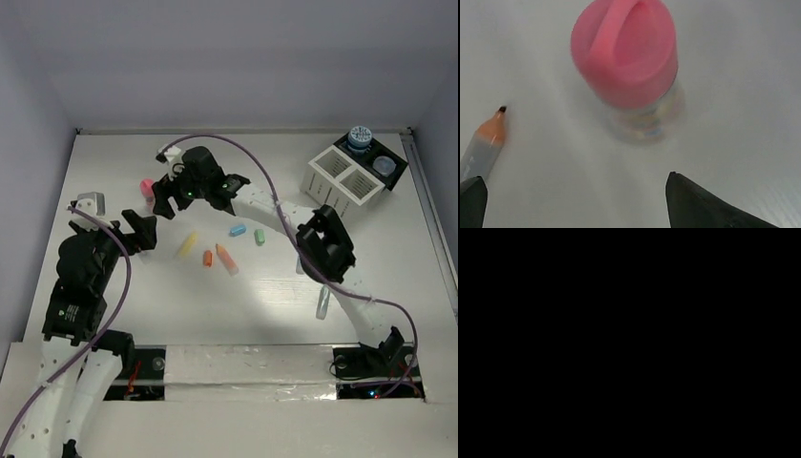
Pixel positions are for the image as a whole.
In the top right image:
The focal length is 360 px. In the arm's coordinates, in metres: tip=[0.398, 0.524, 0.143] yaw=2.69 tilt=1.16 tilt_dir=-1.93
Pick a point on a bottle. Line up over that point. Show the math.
Bottle: at (627, 51)
Going straight down, the gripper lands at: (614, 203)
Offset right in the picture ≈ 0.027 m
Offset up in the picture ≈ 0.041 m
Picture right, in the arm's axes = (cos(yaw), sin(yaw)) = (cos(2.69), sin(2.69)) = (-0.900, 0.436)
Picture up, in the arm's axes = (-sin(yaw), cos(yaw)) = (-0.436, -0.900)
Move = offset right × picture right + offset up × picture up = 0.027 × (-0.900, 0.436) + 0.041 × (-0.436, -0.900) = (-0.042, -0.025) m
Goal = tip + move = (0.398, 0.524) + (-0.042, -0.025) = (0.356, 0.499) m
Distance to move = √((-0.042)² + (-0.025)²) = 0.049 m
Already lined up (within 0.02 m)? 0.049 ≥ 0.02, so no
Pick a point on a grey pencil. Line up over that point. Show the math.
Grey pencil: at (478, 147)
Going straight down, the gripper lands at: (614, 203)
Offset right in the picture ≈ -0.098 m
Offset up in the picture ≈ 0.042 m
Picture right, in the arm's axes = (cos(yaw), sin(yaw)) = (cos(2.69), sin(2.69)) = (-0.900, 0.436)
Picture up, in the arm's axes = (-sin(yaw), cos(yaw)) = (-0.436, -0.900)
Move = offset right × picture right + offset up × picture up = -0.098 × (-0.900, 0.436) + 0.042 × (-0.436, -0.900) = (0.070, -0.081) m
Goal = tip + move = (0.398, 0.524) + (0.070, -0.081) = (0.468, 0.443) m
Distance to move = √(0.070² + (-0.081)²) = 0.107 m
Already lined up (within 0.02 m)? 0.107 ≥ 0.02, so no
